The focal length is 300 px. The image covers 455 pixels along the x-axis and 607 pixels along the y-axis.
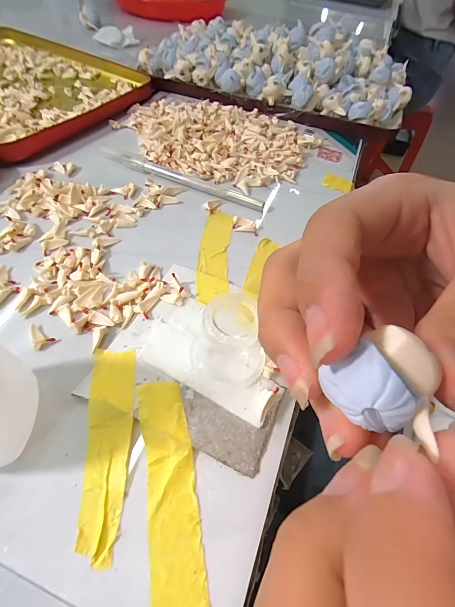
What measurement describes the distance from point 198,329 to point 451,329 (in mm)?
112

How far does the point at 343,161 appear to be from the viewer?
29.0cm

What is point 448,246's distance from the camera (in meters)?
0.098

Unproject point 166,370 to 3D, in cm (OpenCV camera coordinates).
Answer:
(-3.0, 3.3, 14.9)

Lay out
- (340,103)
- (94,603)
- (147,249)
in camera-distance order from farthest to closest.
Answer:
(340,103)
(147,249)
(94,603)

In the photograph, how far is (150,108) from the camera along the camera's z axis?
0.310 meters

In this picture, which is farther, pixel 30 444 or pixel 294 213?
pixel 294 213

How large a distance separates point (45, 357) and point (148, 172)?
6.66 inches

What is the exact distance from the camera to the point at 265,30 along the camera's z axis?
42.1 cm

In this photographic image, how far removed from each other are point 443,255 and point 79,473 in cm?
16.0

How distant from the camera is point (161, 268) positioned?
0.195 metres

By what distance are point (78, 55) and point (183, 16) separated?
249mm

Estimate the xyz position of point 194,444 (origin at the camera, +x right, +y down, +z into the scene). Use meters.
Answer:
(-0.014, 0.062, 0.133)

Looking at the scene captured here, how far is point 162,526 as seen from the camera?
11.8cm

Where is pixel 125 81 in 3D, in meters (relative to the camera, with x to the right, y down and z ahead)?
(-0.118, -0.255, 0.349)

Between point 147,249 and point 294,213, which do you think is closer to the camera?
point 147,249

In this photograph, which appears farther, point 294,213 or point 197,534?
point 294,213

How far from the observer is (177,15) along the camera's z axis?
1.642 feet

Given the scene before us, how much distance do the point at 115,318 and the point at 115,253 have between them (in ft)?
0.179

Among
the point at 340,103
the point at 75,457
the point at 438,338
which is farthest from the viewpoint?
the point at 340,103

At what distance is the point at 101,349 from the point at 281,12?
3.223 ft

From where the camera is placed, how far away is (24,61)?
0.353 meters

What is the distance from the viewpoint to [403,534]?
0.042m
